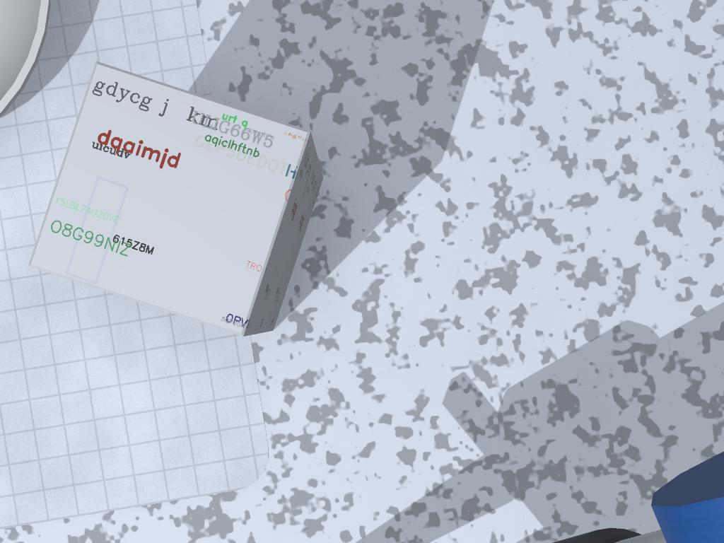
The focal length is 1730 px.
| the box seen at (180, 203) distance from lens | 52.7 centimetres |
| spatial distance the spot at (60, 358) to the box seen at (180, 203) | 20.4 centimetres |
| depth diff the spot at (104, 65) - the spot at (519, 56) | -18.6 centimetres |
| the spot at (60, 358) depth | 71.1 centimetres |
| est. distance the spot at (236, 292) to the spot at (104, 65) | 8.0 centimetres |
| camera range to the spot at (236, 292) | 52.7 centimetres |
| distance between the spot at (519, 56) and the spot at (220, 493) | 21.8 centimetres |
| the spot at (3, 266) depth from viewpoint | 71.2 centimetres |
